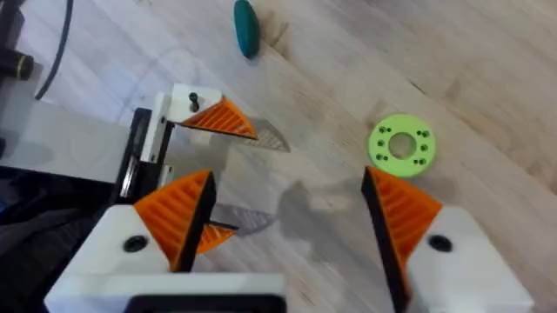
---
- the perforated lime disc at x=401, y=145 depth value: 18.0 in
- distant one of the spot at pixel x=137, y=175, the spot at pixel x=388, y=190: the spot at pixel x=137, y=175
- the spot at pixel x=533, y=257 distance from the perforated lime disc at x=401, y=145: 8.9 in
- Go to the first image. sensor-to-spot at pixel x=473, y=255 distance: 4.5 in
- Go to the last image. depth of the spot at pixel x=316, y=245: 18.6 in
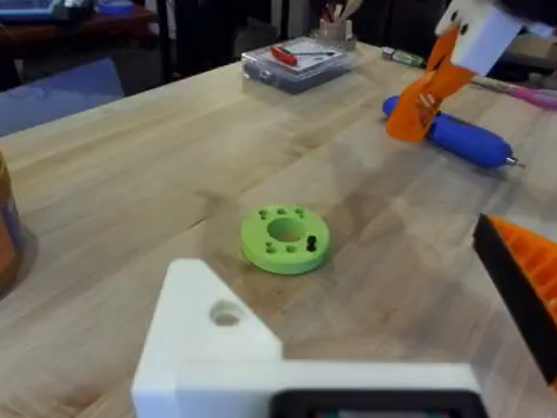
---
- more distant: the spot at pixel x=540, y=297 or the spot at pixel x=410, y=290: the spot at pixel x=410, y=290
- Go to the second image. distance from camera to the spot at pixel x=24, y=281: 14.5 in
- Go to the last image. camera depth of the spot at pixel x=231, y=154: 22.4 in
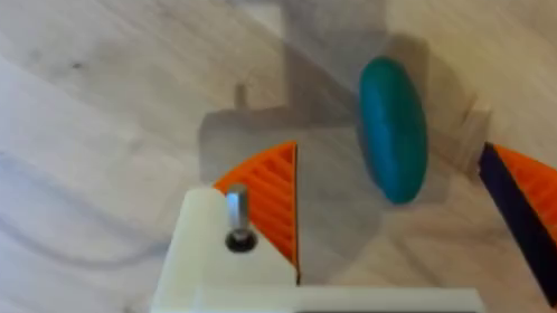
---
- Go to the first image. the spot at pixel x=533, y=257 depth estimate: 16.8 in
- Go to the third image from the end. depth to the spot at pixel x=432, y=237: 4.9 in
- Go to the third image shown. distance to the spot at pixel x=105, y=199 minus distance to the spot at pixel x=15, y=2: 1.6 in
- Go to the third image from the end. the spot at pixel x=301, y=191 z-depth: 18.9 in
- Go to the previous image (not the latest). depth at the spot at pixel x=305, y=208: 17.6 in
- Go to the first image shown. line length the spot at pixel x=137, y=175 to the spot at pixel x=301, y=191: 9.5 in
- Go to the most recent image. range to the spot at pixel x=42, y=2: 8.3 in
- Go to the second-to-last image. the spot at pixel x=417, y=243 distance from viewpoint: 17.6 in
